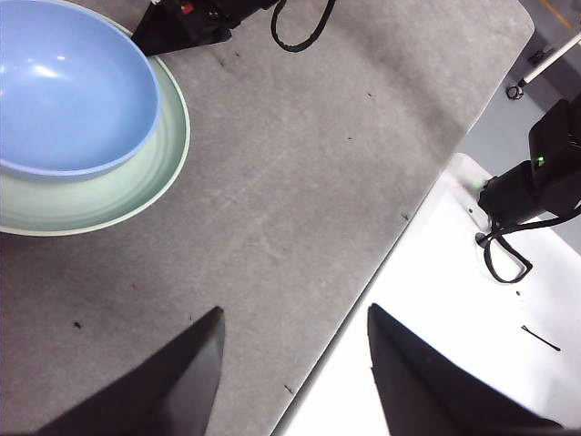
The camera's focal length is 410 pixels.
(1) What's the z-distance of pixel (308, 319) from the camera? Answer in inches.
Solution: 13.8
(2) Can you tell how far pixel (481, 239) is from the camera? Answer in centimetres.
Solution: 47.4
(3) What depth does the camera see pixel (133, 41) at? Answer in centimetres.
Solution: 35.1
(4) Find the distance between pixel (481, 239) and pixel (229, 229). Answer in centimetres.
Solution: 29.7
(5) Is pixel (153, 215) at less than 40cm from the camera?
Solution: yep
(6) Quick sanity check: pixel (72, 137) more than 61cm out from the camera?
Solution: nope
